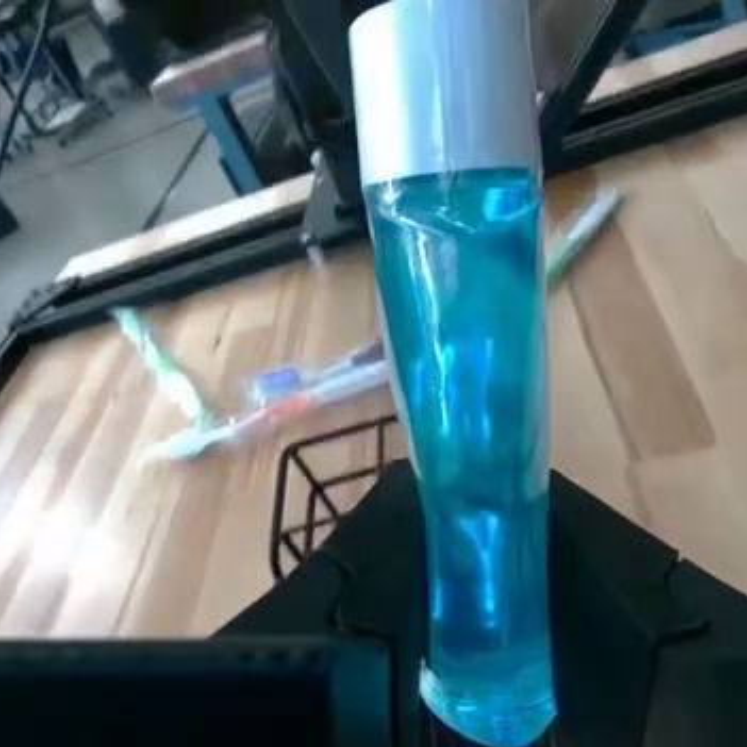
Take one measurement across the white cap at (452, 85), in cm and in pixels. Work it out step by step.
Actual size ~ 2.0 cm
Endpoints: (356, 95), (532, 78)
Size in the image = sqrt((532 - 356)**2 + (95 - 78)**2) = 177 px
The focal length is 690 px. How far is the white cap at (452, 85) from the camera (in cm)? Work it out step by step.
Distance from the camera = focal length * actual size / size in the image = 690 * 2.0 / 177 = 7.8 cm
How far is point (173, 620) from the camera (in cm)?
35.0
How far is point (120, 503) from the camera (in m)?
0.437
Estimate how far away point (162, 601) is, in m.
0.361
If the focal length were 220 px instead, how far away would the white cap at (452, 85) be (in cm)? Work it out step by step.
Distance from the camera = focal length * actual size / size in the image = 220 * 2.0 / 177 = 2.5 cm
